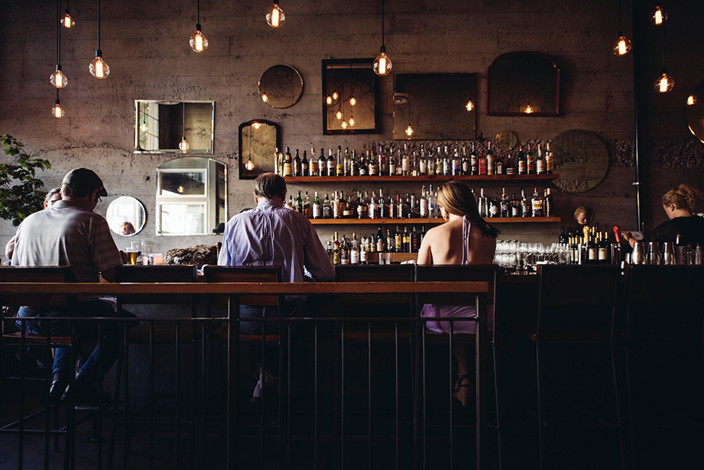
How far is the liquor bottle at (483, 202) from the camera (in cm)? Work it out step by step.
Endpoints: (482, 187), (483, 217)
True size ~ 34.1 cm
Size in pixels = sqrt((483 - 482)**2 + (217 - 187)**2) = 30 px
Focal length ~ 430 px
Depth = focal length * true size / size in pixels = 430 * 34.1 / 30 = 488.8 cm
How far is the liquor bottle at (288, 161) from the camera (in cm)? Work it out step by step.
Endpoints: (288, 147), (288, 176)
True size ~ 33.3 cm
Size in pixels = 176 - 147 = 29 px
Depth = focal length * true size / size in pixels = 430 * 33.3 / 29 = 493.8 cm
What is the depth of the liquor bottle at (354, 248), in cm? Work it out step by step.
Endpoints: (354, 232), (354, 264)
True size ~ 36.2 cm
Size in pixels = 264 - 232 = 32 px
Depth = focal length * true size / size in pixels = 430 * 36.2 / 32 = 486.4 cm
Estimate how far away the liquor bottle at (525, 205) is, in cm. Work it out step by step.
Endpoints: (523, 189), (525, 217)
True size ~ 30.9 cm
Size in pixels = sqrt((525 - 523)**2 + (217 - 189)**2) = 28 px
Depth = focal length * true size / size in pixels = 430 * 30.9 / 28 = 474.5 cm
